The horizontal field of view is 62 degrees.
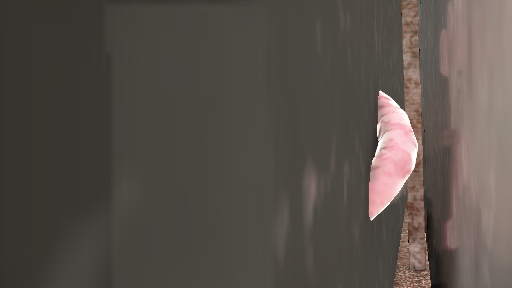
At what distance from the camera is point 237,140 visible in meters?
0.18

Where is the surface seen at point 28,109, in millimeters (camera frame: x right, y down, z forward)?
(-45, -7, 84)

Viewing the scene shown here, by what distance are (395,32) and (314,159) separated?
69.72 inches

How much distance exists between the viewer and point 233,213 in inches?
6.91

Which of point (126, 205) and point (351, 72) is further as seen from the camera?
point (351, 72)

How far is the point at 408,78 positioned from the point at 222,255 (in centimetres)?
130.2

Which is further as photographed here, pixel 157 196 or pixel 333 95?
pixel 333 95

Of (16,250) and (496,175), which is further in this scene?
(496,175)

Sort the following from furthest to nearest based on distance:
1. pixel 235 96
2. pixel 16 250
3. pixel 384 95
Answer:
pixel 384 95 → pixel 235 96 → pixel 16 250

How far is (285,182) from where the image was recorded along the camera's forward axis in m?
0.25

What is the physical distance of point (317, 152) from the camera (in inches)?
12.92

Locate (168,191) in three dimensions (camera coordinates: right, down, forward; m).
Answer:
(-0.027, 0.014, 0.130)

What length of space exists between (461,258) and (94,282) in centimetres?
78.2

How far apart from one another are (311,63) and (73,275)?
0.25 m

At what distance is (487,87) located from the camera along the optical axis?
1.411 ft

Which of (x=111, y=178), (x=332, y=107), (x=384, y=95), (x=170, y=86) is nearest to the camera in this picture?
(x=111, y=178)

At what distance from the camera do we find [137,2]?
118 mm

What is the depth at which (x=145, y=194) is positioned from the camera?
11.9 centimetres

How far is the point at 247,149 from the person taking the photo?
19.2 cm

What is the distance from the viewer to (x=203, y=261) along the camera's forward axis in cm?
15.0

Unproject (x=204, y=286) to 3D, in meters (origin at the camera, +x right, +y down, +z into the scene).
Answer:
(-0.018, 0.050, 0.150)

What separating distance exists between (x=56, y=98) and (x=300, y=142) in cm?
20.3

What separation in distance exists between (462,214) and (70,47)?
2.425 feet
